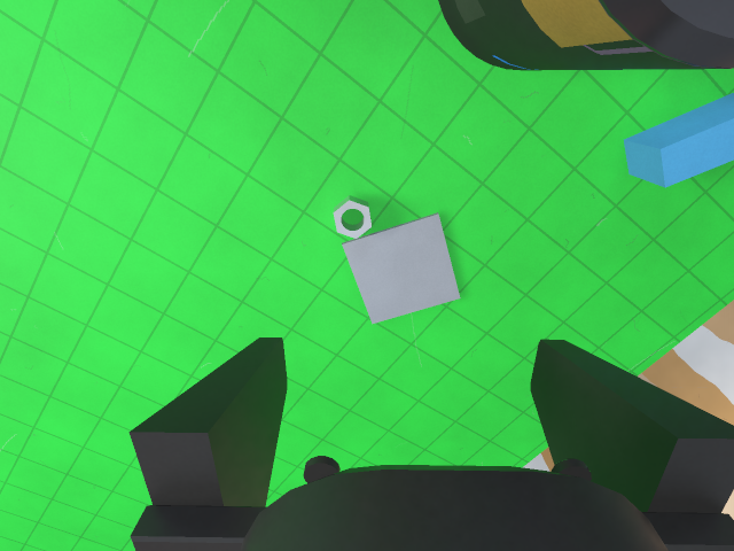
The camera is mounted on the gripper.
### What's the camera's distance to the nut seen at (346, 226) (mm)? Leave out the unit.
190

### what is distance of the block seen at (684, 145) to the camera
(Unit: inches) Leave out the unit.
6.3

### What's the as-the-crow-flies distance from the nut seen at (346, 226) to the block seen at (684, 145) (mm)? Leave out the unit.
138

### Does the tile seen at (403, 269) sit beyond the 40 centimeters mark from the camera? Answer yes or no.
no

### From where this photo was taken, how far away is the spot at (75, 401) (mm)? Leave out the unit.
237

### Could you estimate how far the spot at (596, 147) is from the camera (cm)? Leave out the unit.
18.2

